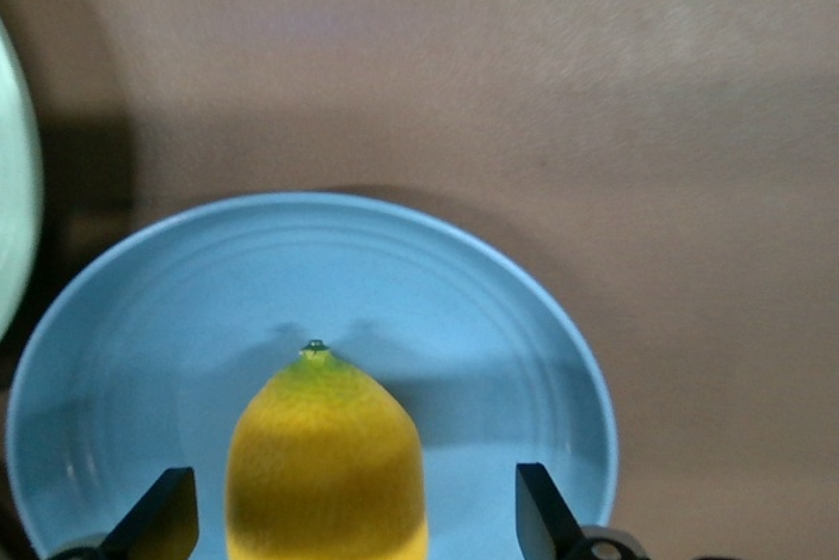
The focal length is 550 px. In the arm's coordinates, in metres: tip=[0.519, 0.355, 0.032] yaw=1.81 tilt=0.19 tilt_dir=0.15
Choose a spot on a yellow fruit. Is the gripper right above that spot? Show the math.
Yellow fruit: pixel (326, 524)
Going straight down, the gripper lands at: (357, 472)
Offset right in the picture ≈ -0.006 m
Offset up in the picture ≈ 0.005 m, ignoring height (the point only appears below the landing spot because of the viewpoint)
Picture right, in the arm's axes = (cos(yaw), sin(yaw)) = (cos(1.81), sin(1.81)) = (-0.237, 0.972)
Picture up, in the arm's axes = (-sin(yaw), cos(yaw)) = (-0.972, -0.237)
Move = offset right * picture right + offset up * picture up = -0.006 * (-0.237, 0.972) + 0.005 * (-0.972, -0.237) = (-0.003, -0.007) m
Target = tip + move = (0.519, 0.355) + (-0.003, -0.007) = (0.516, 0.348) m
Distance to move = sqrt((-0.003)^2 + (-0.007)^2) = 0.008 m
Lined up (within 0.02 m)? 0.008 < 0.02, so yes
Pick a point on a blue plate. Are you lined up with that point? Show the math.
Blue plate: pixel (145, 362)
Going straight down, the gripper lands at: (357, 472)
Offset right in the picture ≈ -0.072 m
Offset up in the picture ≈ 0.024 m
Picture right, in the arm's axes = (cos(yaw), sin(yaw)) = (cos(1.81), sin(1.81)) = (-0.237, 0.972)
Picture up, in the arm's axes = (-sin(yaw), cos(yaw)) = (-0.972, -0.237)
Move = offset right * picture right + offset up * picture up = -0.072 * (-0.237, 0.972) + 0.024 * (-0.972, -0.237) = (-0.006, -0.076) m
Target = tip + move = (0.519, 0.355) + (-0.006, -0.076) = (0.513, 0.279) m
Distance to move = sqrt((-0.006)^2 + (-0.076)^2) = 0.076 m
Lined up (within 0.02 m)? 0.076 >= 0.02, so no
